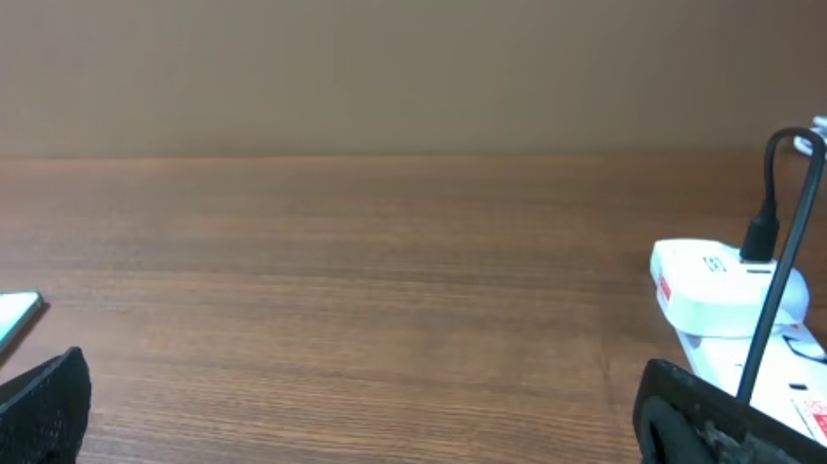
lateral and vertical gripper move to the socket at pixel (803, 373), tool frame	22 cm to the right / 14 cm down
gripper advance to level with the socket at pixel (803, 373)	15 cm
